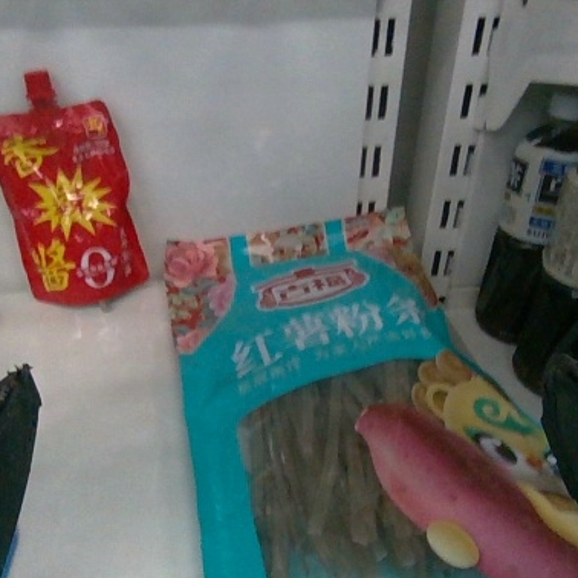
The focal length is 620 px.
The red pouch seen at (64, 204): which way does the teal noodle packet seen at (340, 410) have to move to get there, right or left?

Left

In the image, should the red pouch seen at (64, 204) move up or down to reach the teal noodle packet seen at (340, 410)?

Down

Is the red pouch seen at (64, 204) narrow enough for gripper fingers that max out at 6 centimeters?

No

